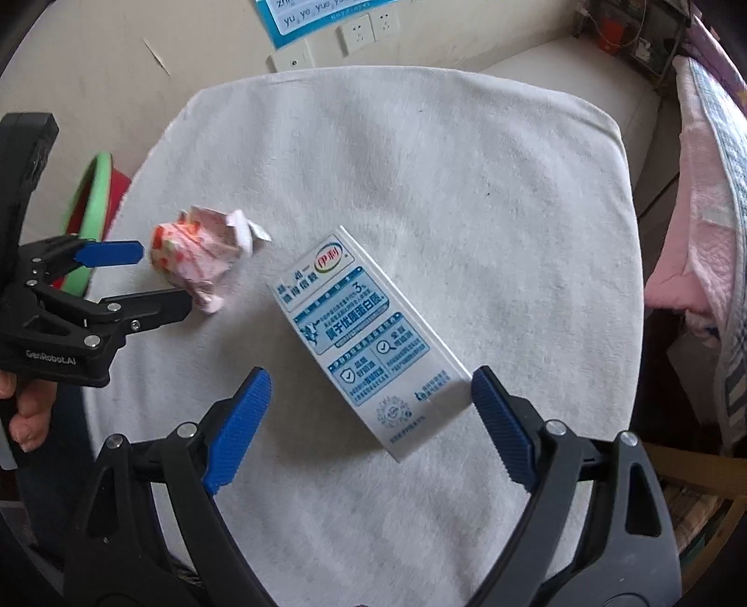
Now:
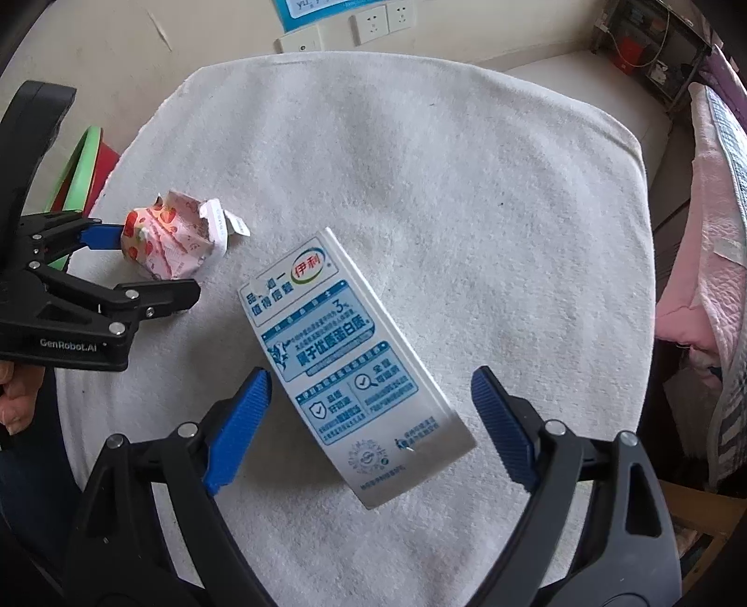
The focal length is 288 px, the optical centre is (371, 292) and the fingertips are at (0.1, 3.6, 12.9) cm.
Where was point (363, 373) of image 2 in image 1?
[383, 340]
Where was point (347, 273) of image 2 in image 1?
[362, 261]
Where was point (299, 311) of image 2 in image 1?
[325, 295]
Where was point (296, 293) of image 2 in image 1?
[320, 281]
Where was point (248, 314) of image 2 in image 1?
[280, 302]
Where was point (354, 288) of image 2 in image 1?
[369, 272]
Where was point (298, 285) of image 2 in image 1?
[321, 274]
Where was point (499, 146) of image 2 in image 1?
[483, 143]
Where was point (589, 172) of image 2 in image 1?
[568, 157]
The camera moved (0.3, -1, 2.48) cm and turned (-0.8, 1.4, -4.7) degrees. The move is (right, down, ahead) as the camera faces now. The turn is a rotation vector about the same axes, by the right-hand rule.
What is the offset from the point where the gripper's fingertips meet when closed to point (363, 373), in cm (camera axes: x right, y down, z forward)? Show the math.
Match in image 1: (383, 340)
Lens distortion: small
Corrected for the turn = (383, 340) rotated by (0.8, -1.4, 4.7) degrees = (372, 336)
Shift in y = 336 − 373 = -37 px
Pixels from centre = 336 − 292 = 44 px
Depth = (focal length × move down − pixels from centre × move ahead) ÷ shift = (288 × (-1) − 44 × 2.48) ÷ (-37) = (-288 − 109.12) ÷ (-37) = -397.12 ÷ (-37) = 10.7 cm
Right of the camera = (x − centre x) × depth ÷ focal length = (363 − 371) × 10.7 ÷ 288 = -0.3 cm
Down from the camera = (y − centre y) × depth ÷ focal length = (373 − 292) × 10.7 ÷ 288 = 3.0 cm
From the fingertips = (right, down, depth) − fingertips = (-0.3, 3.0, 10.7) − (0.1, 3.6, 12.9) = (-0.4, -0.6, -2.2) cm
Would the fingertips close on that exact spot? maybe
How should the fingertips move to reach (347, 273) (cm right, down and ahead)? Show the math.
Match in image 1: (362, 261)
Lens distortion: small
Corrected for the turn = (362, 261) rotated by (0.8, -1.4, 4.7) degrees = (358, 256)
Shift in y = 256 − 273 = -17 px
Pixels from centre = 256 − 292 = -36 px
Depth = (focal length × move down − pixels from centre × move ahead) ÷ shift = (288 × (-1) − (-36) × 2.48) ÷ (-17) = (-288 − (-89.28)) ÷ (-17) = -198.72 ÷ (-17) = 11.7 cm
Right of the camera = (x − centre x) × depth ÷ focal length = (347 − 371) × 11.7 ÷ 288 = -1.0 cm
Down from the camera = (y − centre y) × depth ÷ focal length = (273 − 292) × 11.7 ÷ 288 = -0.8 cm
From the fingertips = (right, down, depth) − fingertips = (-1.0, -0.8, 11.7) − (0.1, 3.6, 12.9) = (-1.1, -4.4, -1.2) cm
Would the fingertips close on that exact spot? no
